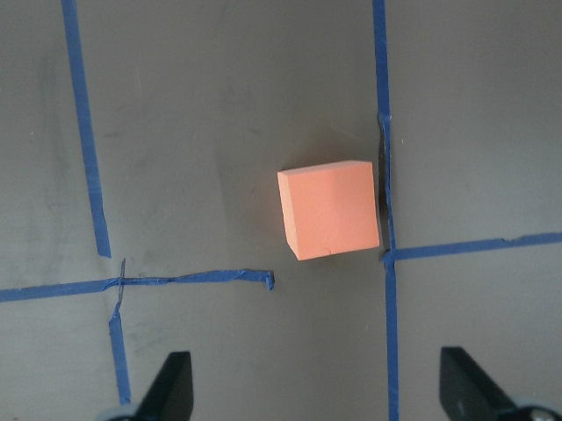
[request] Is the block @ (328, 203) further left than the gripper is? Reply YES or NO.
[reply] NO
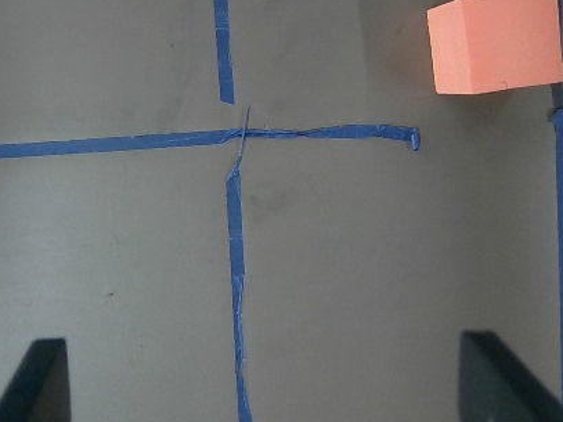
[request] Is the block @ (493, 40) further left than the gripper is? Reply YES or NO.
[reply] NO
